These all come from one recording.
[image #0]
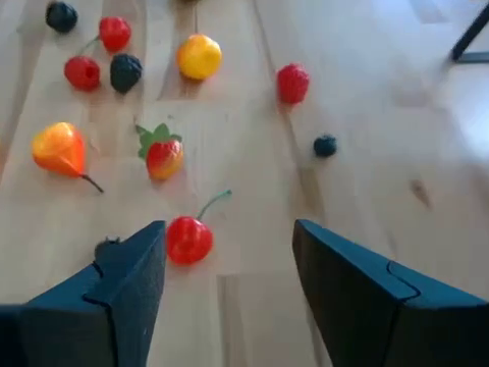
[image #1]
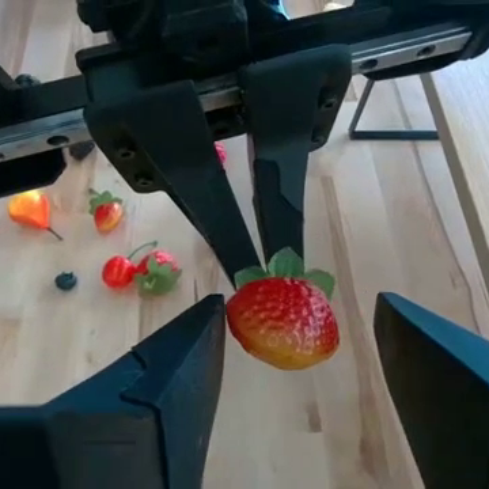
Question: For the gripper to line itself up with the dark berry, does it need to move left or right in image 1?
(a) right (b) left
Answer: (b) left

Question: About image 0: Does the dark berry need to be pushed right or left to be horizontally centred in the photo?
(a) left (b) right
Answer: (b) right

